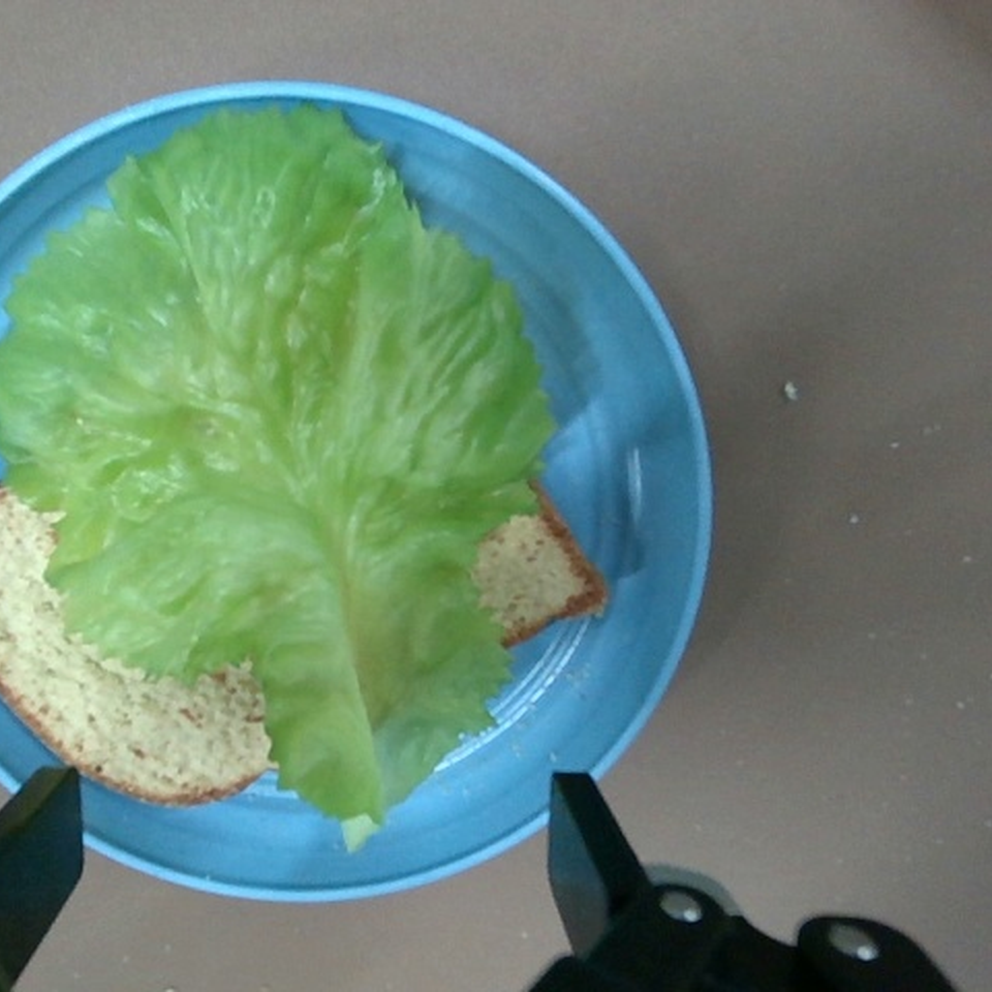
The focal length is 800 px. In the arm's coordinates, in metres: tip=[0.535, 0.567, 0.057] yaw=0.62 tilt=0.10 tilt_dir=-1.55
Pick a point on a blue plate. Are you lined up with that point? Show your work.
Blue plate: at (621, 445)
Spot straight below the gripper: (330, 760)
Offset right in the picture ~ 0.069 m
Offset up in the picture ~ 0.065 m
Picture right, in the arm's axes = (cos(yaw), sin(yaw)) = (cos(0.62), sin(0.62)) = (0.814, 0.581)
Picture up, in the arm's axes = (-sin(yaw), cos(yaw)) = (-0.581, 0.814)
Move = offset right * picture right + offset up * picture up = 0.069 * (0.814, 0.581) + 0.065 * (-0.581, 0.814) = (0.018, 0.093) m
Target = tip + move = (0.535, 0.567) + (0.018, 0.093) = (0.553, 0.660) m
Length of the move = sqrt(0.018**2 + 0.093**2) = 0.095 m
Lined up (within 0.02 m)? 0.095 >= 0.02, so no
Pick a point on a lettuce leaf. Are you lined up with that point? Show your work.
Lettuce leaf: at (280, 453)
Spot straight below the gripper: (330, 760)
Offset right in the picture ~ -0.009 m
Offset up in the picture ~ 0.068 m
Picture right, in the arm's axes = (cos(yaw), sin(yaw)) = (cos(0.62), sin(0.62)) = (0.814, 0.581)
Picture up, in the arm's axes = (-sin(yaw), cos(yaw)) = (-0.581, 0.814)
Move = offset right * picture right + offset up * picture up = -0.009 * (0.814, 0.581) + 0.068 * (-0.581, 0.814) = (-0.047, 0.050) m
Target = tip + move = (0.535, 0.567) + (-0.047, 0.050) = (0.488, 0.617) m
Length of the move = sqrt((-0.047)**2 + 0.050**2) = 0.069 m
Lined up (within 0.02 m)? 0.069 >= 0.02, so no
